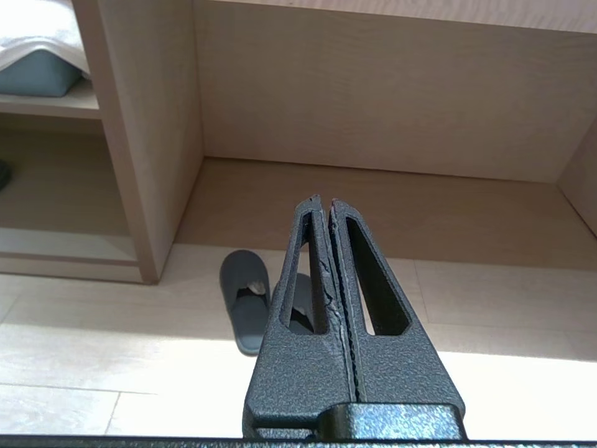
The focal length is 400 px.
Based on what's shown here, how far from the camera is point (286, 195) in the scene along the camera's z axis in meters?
1.18

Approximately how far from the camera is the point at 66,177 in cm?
104.8

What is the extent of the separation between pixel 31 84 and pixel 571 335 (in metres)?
1.17

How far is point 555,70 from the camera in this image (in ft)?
3.53

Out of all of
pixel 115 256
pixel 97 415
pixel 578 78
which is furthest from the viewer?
pixel 578 78

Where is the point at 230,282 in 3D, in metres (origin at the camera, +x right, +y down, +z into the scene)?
(-0.155, 0.133, 0.910)

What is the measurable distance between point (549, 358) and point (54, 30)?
1.10 m

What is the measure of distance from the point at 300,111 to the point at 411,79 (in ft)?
1.06

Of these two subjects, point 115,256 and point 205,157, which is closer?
point 115,256

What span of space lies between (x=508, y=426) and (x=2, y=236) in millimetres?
1118

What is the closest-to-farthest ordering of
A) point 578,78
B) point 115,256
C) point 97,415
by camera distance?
point 97,415 → point 115,256 → point 578,78

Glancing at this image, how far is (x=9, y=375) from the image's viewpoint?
0.73 metres

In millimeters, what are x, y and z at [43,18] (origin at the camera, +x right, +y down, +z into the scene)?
(-400, -322, 621)

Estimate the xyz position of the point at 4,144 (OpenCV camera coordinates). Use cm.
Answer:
(-84.2, -22.9, 113.4)

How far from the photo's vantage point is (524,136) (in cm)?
120.5

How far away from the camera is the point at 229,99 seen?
3.823ft

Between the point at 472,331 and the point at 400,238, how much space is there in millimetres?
302

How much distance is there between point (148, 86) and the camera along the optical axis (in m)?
0.74

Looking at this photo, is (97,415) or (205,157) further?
(205,157)

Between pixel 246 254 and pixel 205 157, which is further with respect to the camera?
pixel 205 157

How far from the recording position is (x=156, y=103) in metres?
0.80

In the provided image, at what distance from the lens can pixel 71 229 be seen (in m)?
0.92

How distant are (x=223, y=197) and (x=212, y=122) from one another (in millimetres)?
244
